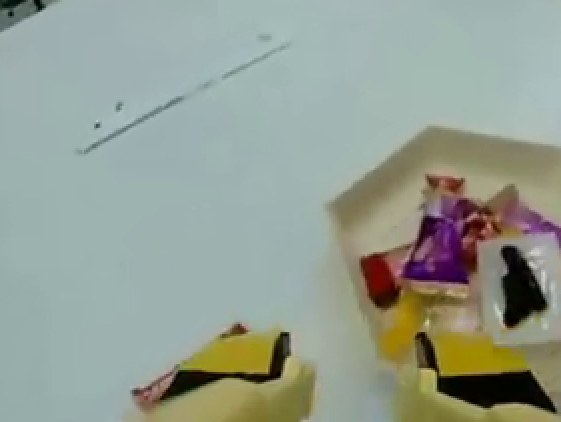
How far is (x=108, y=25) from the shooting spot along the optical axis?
0.61 metres

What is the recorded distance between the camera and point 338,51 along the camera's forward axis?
45.6 cm

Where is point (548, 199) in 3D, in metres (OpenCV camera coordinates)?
(0.203, -0.003, 0.276)

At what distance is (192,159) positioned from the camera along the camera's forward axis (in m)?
0.37

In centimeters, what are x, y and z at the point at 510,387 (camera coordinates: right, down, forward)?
(4.6, 3.9, 7.4)

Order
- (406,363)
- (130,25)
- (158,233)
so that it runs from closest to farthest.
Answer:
1. (406,363)
2. (158,233)
3. (130,25)

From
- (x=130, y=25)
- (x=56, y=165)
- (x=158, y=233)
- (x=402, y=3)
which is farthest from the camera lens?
(x=130, y=25)

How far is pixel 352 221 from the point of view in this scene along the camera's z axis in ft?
0.94

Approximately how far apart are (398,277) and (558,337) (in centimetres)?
10.2

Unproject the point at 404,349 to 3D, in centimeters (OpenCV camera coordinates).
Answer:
(6.4, 7.6, 21.3)

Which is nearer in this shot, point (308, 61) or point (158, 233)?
point (158, 233)

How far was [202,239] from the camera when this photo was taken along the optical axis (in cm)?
31.2

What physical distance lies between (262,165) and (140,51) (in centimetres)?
30.1

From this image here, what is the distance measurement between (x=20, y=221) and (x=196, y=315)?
0.703 ft

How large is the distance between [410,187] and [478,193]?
54 millimetres

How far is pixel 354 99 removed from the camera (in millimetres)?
393

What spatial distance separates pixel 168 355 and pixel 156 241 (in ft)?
0.31

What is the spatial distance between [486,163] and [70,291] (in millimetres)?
337

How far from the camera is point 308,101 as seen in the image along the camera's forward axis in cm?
40.0

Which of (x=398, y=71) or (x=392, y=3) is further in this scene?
(x=392, y=3)

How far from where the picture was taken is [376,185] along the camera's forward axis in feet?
0.95

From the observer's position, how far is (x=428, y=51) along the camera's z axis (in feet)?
1.42

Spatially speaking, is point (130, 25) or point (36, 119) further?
point (130, 25)
